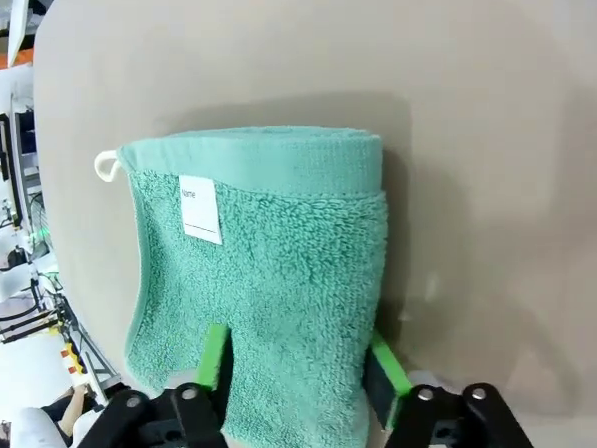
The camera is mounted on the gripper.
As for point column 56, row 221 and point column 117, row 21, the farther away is point column 56, row 221.
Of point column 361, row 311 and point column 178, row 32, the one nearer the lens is point column 361, row 311.
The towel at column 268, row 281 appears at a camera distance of 5.1 in.
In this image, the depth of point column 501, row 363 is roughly 4.2 in.
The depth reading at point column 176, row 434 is 3.5 in.
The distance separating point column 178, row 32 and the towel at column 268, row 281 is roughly 6.2 in.
